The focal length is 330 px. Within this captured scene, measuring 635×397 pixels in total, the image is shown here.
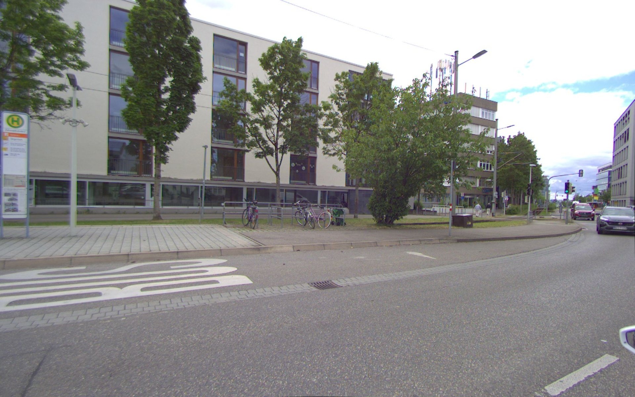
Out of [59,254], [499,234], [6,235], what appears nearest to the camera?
[59,254]

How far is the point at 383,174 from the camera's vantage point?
15860 mm

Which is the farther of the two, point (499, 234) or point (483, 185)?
point (483, 185)

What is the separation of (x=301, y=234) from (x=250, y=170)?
16.1 meters

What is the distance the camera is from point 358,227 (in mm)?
13655

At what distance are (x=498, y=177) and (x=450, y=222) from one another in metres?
42.1

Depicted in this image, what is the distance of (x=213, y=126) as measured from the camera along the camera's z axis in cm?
2702

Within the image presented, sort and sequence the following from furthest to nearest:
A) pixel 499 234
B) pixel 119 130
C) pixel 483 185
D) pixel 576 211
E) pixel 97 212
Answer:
pixel 483 185 > pixel 576 211 > pixel 119 130 > pixel 97 212 > pixel 499 234

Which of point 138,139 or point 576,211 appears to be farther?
point 576,211

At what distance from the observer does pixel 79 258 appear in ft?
21.9

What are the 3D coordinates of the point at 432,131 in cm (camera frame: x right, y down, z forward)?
(490, -289, 1419)

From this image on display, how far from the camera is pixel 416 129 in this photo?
557 inches

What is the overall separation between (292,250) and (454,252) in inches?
191

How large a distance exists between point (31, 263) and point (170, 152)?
59.1ft

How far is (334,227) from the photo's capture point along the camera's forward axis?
13282mm

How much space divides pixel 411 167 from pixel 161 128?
1224 centimetres

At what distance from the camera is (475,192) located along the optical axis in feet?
214

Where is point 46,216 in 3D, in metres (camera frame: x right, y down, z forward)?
(-13.73, 0.74, 16.35)

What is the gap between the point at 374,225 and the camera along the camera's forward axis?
1460 cm

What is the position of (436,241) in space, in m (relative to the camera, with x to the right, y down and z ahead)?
(4.20, 1.40, 11.69)

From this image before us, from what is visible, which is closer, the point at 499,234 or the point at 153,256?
the point at 153,256

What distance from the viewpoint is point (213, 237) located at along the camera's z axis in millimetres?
9484

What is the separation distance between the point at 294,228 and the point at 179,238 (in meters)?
4.40
